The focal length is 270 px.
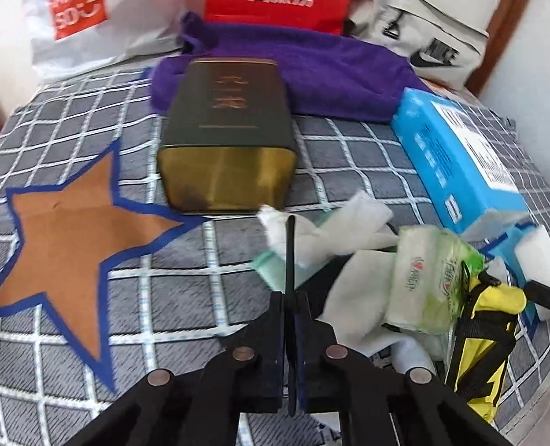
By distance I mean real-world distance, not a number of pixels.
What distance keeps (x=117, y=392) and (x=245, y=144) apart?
0.504 ft

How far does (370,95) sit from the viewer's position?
24.8 centimetres

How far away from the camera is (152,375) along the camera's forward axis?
0.207 feet

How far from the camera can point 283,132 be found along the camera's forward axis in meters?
0.146

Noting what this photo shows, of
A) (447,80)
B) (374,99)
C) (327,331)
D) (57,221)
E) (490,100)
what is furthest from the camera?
(490,100)

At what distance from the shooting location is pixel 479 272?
0.130m

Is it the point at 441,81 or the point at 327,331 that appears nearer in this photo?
the point at 327,331

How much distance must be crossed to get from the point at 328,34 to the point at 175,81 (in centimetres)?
29.3

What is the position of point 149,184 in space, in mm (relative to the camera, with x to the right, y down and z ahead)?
(-95, -30, 188)

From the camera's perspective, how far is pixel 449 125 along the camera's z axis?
0.206 meters

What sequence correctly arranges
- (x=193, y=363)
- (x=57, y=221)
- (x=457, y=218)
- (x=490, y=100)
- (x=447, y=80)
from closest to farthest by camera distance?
(x=193, y=363) < (x=57, y=221) < (x=457, y=218) < (x=447, y=80) < (x=490, y=100)

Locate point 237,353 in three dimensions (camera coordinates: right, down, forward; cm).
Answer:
(-1.2, 4.0, 7.5)

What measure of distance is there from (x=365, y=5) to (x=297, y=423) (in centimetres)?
57.1

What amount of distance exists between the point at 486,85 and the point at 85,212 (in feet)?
3.063

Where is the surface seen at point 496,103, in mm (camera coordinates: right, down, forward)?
(623, -351, 519)

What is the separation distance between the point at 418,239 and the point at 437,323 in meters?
0.046

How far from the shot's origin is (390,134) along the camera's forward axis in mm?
273

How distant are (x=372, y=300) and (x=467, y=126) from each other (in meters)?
0.223

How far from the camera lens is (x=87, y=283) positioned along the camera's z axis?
5.45 inches

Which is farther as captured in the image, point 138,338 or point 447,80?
point 447,80

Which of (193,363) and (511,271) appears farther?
(511,271)

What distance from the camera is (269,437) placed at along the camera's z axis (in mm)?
110

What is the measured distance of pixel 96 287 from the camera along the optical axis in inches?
5.44
